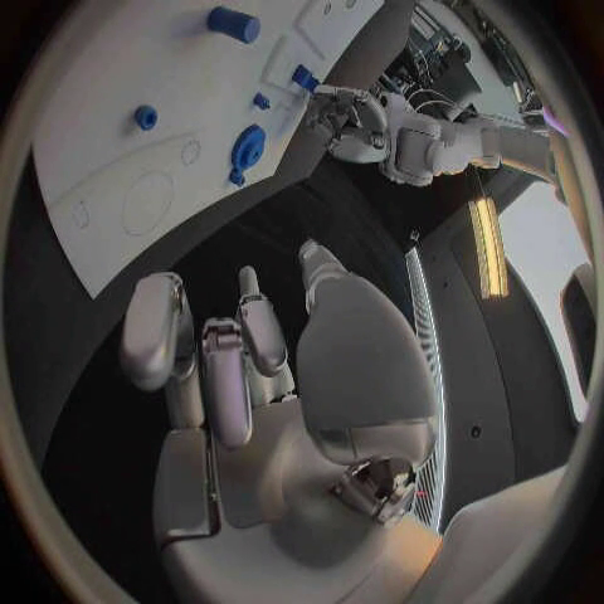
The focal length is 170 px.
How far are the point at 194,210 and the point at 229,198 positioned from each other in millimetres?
107

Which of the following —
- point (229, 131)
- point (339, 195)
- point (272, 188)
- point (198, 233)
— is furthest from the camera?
point (339, 195)

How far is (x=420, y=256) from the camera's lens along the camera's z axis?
2.241 meters

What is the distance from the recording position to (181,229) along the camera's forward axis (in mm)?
221

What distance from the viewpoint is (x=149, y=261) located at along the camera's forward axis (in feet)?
0.602

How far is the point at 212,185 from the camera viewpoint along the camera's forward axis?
0.206 meters

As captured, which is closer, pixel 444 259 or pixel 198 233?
pixel 198 233

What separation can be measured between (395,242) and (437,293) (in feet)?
3.184

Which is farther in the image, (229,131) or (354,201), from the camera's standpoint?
(354,201)

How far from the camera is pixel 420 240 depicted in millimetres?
2327

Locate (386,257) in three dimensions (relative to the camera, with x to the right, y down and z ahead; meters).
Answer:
(1.136, -0.460, 1.956)

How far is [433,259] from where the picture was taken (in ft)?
6.594

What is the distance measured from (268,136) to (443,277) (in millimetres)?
2457

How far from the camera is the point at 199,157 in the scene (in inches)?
5.85

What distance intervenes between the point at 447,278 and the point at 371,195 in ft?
4.623

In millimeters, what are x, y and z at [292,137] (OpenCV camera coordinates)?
(-11, -299, 316)

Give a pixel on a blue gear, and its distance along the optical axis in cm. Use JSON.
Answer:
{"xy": [248, 147], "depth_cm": 19.4}

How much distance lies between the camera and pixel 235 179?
8.90 inches
